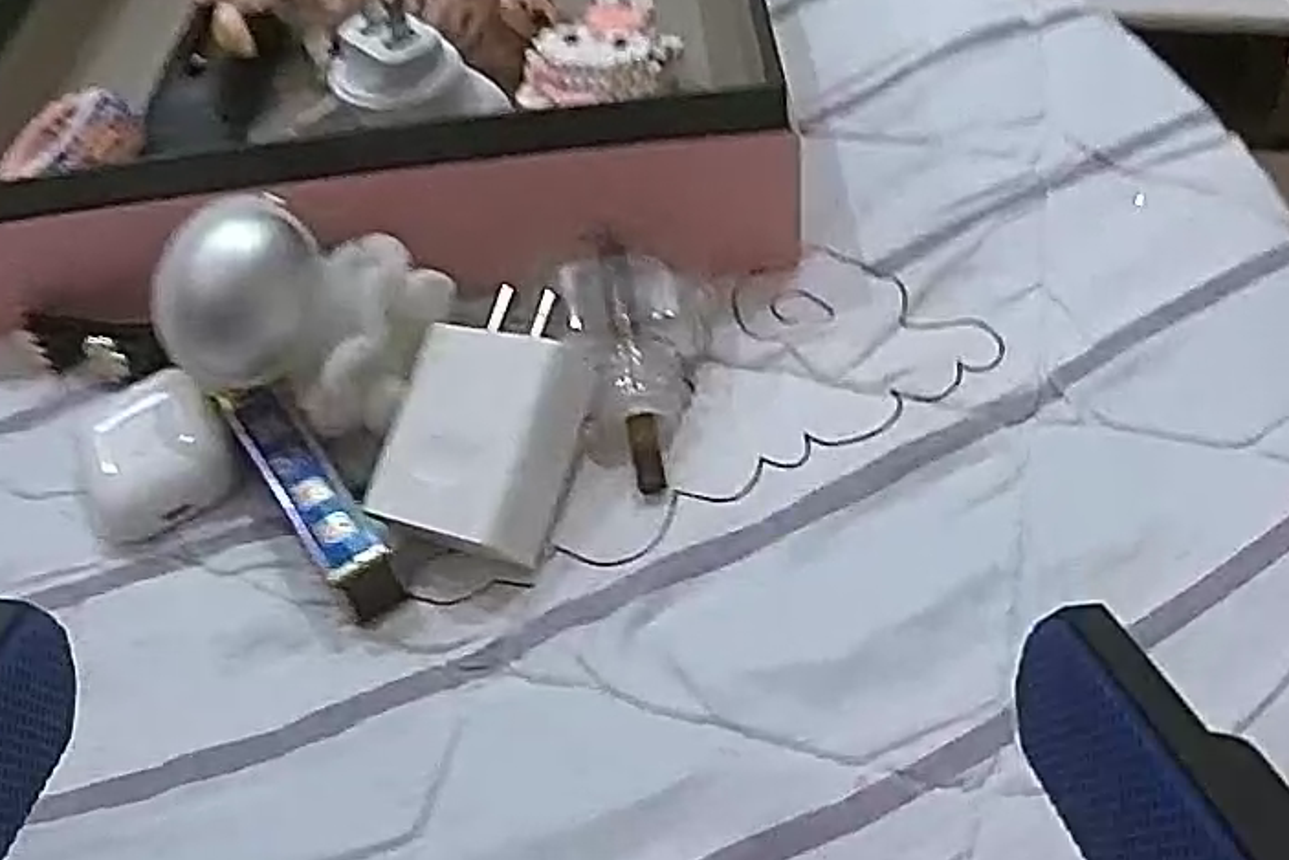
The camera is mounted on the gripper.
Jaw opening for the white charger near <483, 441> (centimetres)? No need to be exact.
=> roughly 4 centimetres
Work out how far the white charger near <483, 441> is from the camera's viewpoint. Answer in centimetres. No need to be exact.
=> roughly 25 centimetres
